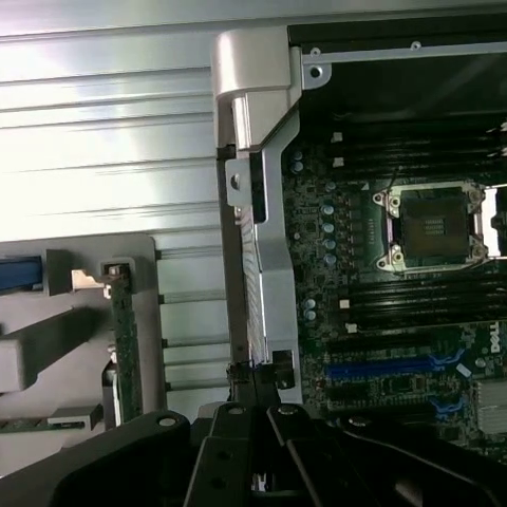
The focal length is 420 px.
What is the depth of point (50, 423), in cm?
34.5
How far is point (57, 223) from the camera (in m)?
0.369
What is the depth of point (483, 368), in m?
0.359
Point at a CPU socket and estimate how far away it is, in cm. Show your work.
Pixel: (433, 219)
Endpoints: (385, 229), (481, 225)
Size in the image = sqrt((481 - 385)^2 + (229 - 225)^2) = 96 px
Physical size ≈ 8.2 cm
Distance = focal length * physical size / size in the image = 420 * 8.2 / 96 = 35.9 cm
